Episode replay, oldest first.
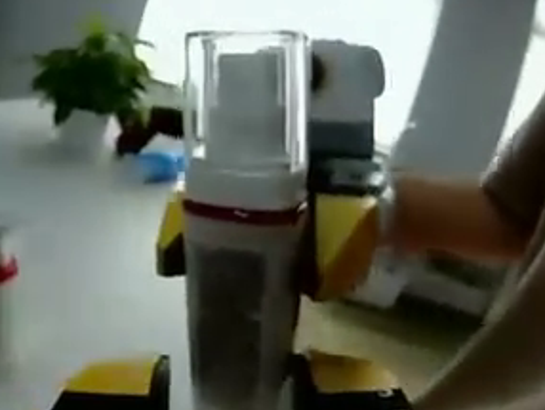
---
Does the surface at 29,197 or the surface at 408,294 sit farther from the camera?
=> The surface at 408,294.
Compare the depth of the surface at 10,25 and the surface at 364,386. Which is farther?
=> The surface at 10,25.
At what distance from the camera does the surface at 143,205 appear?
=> Around 85.8cm.
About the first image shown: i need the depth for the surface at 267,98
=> Around 8.8cm.
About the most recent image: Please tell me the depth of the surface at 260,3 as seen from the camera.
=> Around 212.8cm.
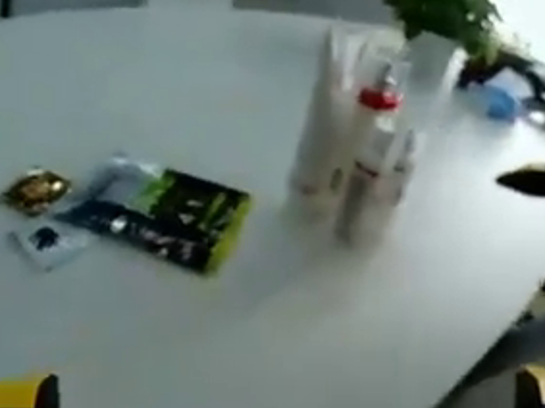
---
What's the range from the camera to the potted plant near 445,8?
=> Around 90.2cm.
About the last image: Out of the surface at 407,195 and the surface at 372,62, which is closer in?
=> The surface at 372,62.
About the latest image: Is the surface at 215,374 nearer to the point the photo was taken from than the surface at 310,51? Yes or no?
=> Yes.
